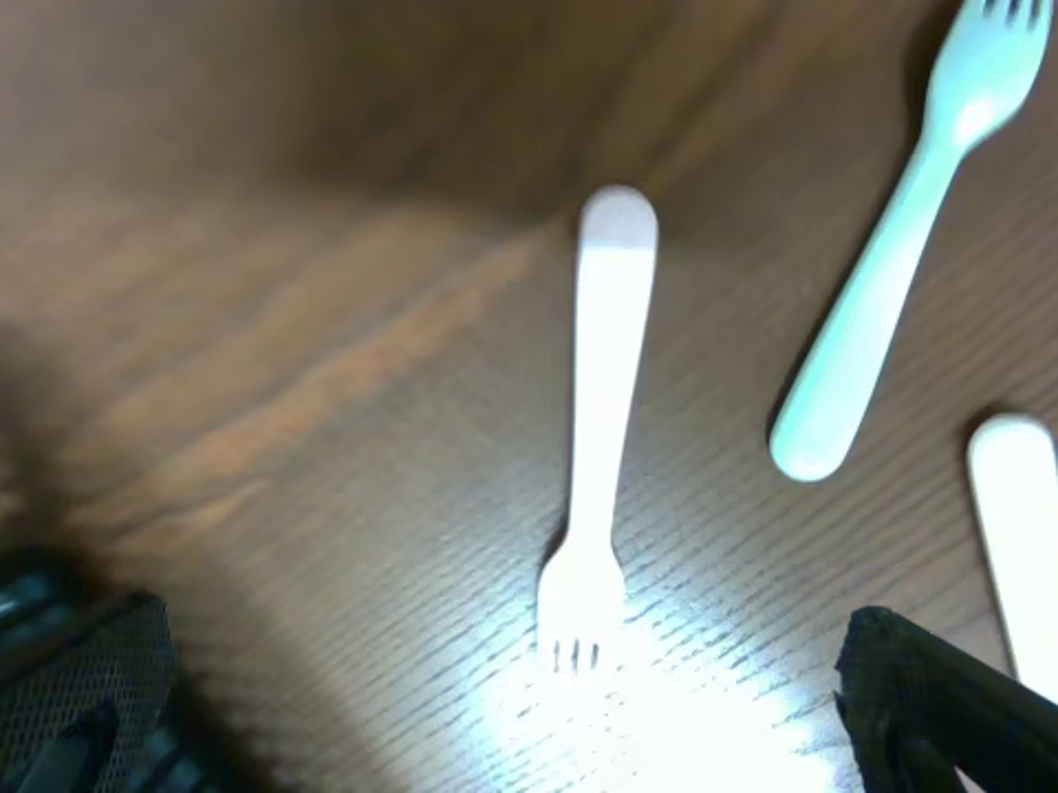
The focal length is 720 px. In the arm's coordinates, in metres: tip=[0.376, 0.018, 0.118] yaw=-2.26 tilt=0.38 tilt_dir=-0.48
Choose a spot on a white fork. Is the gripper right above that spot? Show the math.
White fork: at (583, 576)
Where the gripper would land: (536, 482)
Offset right in the picture ≈ 0.014 m
Offset up in the picture ≈ -0.028 m
Picture right, in the arm's axes = (cos(yaw), sin(yaw)) = (cos(-2.26), sin(-2.26)) = (-0.636, -0.772)
Picture up, in the arm's axes = (-sin(yaw), cos(yaw)) = (0.772, -0.636)
Move = offset right × picture right + offset up × picture up = 0.014 × (-0.636, -0.772) + (-0.028) × (0.772, -0.636) = (-0.031, 0.007) m
New position = tip + move = (0.376, 0.018) + (-0.031, 0.007) = (0.345, 0.025) m
Distance to move = √((-0.031)² + 0.007²) = 0.032 m
Lined up (within 0.02 m)? 0.032 ≥ 0.02, so no
